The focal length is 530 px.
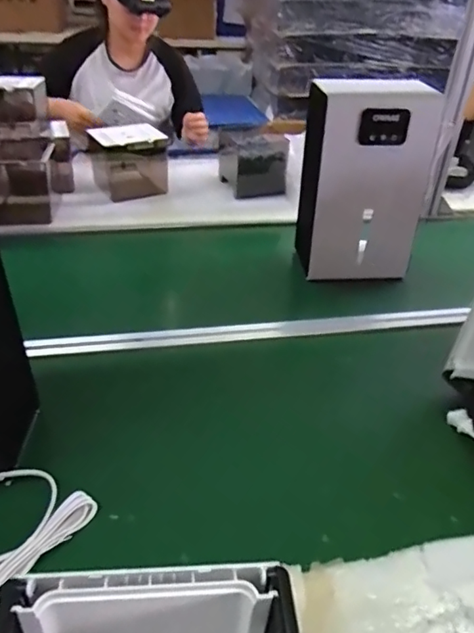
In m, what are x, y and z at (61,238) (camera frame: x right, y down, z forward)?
(-0.353, -0.157, 1.066)

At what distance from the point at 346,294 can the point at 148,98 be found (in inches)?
37.71

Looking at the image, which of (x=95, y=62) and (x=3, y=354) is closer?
(x=3, y=354)

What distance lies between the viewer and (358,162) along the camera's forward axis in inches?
36.70

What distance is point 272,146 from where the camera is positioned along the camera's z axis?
1.41m

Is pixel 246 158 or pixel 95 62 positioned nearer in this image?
pixel 246 158

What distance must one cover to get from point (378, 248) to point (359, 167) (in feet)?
0.59

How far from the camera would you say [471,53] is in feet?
3.74

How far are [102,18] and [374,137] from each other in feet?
3.35

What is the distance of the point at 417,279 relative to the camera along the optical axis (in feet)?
3.64

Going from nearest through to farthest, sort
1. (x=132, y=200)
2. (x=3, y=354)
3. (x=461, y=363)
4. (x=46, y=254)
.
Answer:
(x=3, y=354) → (x=461, y=363) → (x=46, y=254) → (x=132, y=200)

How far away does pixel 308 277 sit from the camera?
1045mm

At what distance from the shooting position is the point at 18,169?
105.9cm

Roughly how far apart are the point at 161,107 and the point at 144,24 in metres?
0.25

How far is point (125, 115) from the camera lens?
1499mm

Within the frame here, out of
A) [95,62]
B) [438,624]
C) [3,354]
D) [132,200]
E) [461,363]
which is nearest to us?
[438,624]

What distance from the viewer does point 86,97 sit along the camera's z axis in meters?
1.60

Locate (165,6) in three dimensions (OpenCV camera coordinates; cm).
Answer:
(-18.9, -82.5, 141.5)

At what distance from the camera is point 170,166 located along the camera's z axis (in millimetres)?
1408

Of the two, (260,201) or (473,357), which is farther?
(260,201)

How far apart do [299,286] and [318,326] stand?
0.561 feet

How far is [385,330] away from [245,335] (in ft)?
0.78

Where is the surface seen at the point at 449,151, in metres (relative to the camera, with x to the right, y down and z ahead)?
(0.512, -0.397, 1.262)
